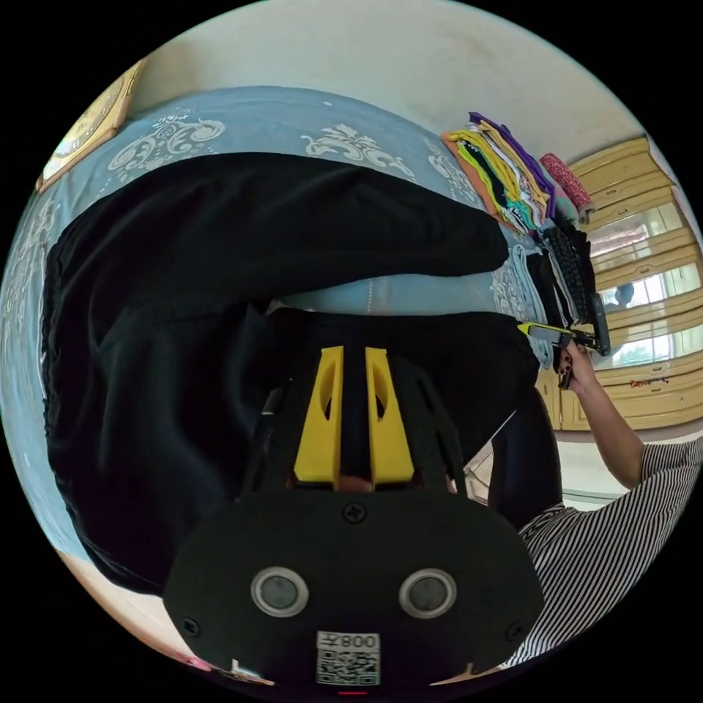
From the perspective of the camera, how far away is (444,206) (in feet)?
1.11

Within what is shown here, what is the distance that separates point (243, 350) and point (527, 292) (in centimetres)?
68.5

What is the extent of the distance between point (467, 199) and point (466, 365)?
514 millimetres

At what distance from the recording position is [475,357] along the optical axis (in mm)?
297

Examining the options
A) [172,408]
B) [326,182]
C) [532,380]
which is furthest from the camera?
[532,380]

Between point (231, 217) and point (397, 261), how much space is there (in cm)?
21.6

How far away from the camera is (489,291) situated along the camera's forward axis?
0.38 metres

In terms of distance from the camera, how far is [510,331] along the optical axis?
36.6cm

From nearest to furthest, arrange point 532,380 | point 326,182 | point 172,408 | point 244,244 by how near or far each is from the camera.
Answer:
point 172,408
point 244,244
point 326,182
point 532,380

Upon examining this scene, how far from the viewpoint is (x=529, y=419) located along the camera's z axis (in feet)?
1.23

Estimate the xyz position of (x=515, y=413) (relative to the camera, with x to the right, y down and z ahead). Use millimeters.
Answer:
(388, 134, 395)

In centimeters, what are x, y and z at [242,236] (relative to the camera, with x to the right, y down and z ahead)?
(-12.0, -12.9, 17.9)

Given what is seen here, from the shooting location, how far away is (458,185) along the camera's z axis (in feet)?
1.42

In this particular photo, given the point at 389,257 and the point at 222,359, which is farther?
the point at 389,257

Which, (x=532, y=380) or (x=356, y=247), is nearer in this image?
(x=356, y=247)

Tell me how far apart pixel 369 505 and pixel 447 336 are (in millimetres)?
268

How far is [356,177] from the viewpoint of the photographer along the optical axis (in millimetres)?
254

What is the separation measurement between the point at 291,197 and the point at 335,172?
9.7 cm

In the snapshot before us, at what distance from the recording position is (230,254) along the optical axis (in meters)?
0.17

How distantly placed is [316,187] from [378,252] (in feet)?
0.43

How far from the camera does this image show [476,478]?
102.9 centimetres

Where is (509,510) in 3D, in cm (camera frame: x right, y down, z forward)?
(35.2, 34.6, 30.7)

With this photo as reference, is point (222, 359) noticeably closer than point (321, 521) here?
No
